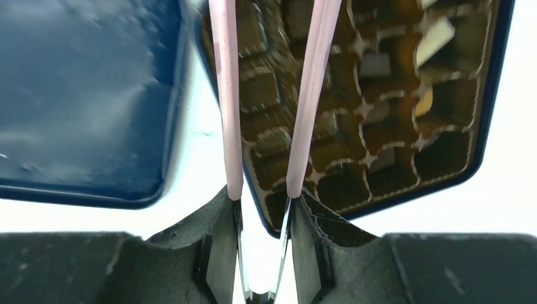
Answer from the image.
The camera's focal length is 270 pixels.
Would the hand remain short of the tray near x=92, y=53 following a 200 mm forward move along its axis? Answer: No.
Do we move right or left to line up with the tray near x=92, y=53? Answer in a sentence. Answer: I'd say left.
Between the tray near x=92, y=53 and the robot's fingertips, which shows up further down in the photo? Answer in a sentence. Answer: The robot's fingertips are further down in the photo.
